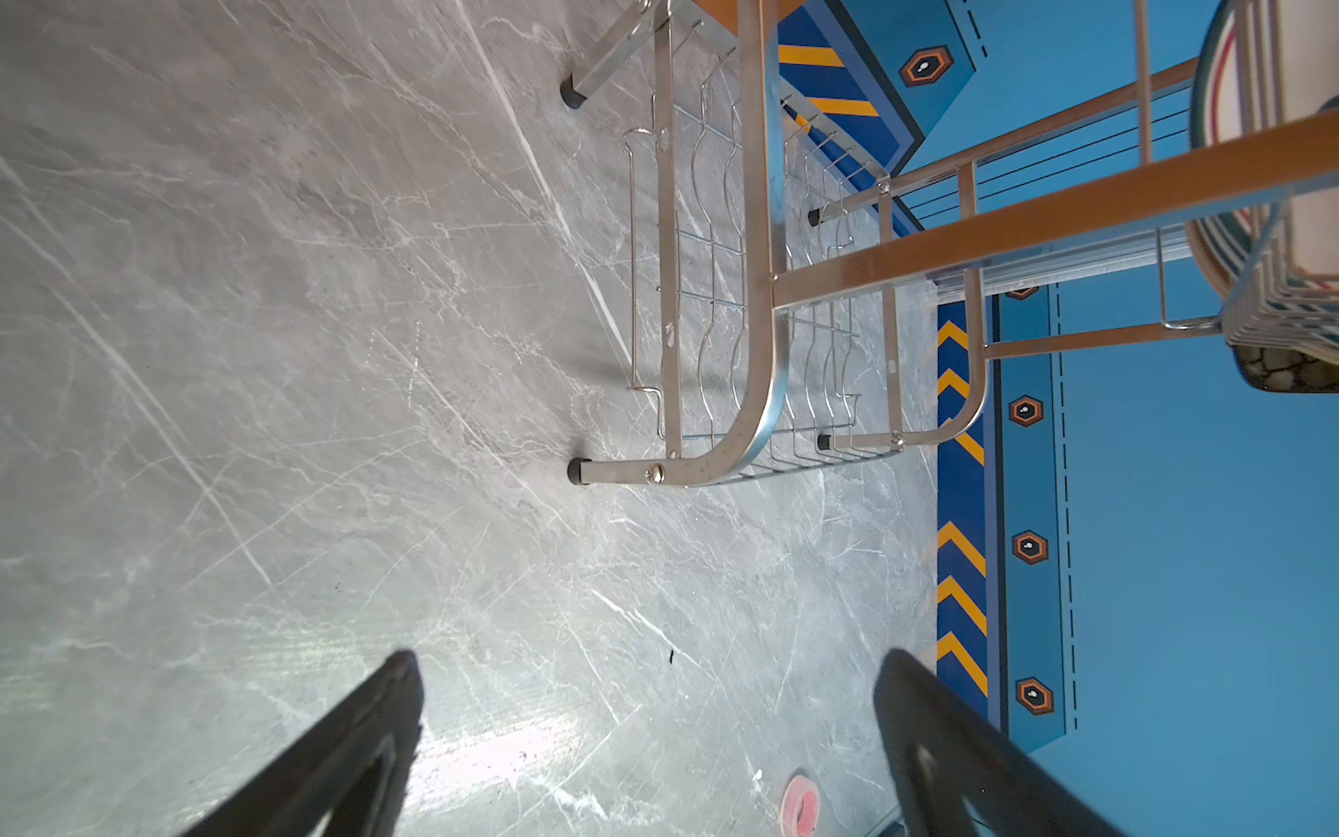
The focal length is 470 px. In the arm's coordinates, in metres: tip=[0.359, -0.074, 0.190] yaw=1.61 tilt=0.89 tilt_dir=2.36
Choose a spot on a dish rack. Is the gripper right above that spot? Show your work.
Dish rack: at (783, 268)
Going straight down, the gripper lands at: (398, 553)
Error right in the picture: about 0.095 m
Error up in the picture: about 0.111 m
Picture right, in the arm's axes = (cos(yaw), sin(yaw)) = (cos(1.61), sin(1.61)) = (-0.039, 0.999)
Picture up, in the arm's axes = (-sin(yaw), cos(yaw)) = (-0.999, -0.039)
Move = error right * picture right + error up * picture up = 0.095 * (-0.039, 0.999) + 0.111 * (-0.999, -0.039) = (-0.115, 0.091) m
Target = tip + move = (0.359, -0.074) + (-0.115, 0.091) = (0.244, 0.017) m
Distance to move = sqrt((-0.115)^2 + 0.091^2) = 0.147 m
Lined up (within 0.02 m)? 0.147 >= 0.02, so no
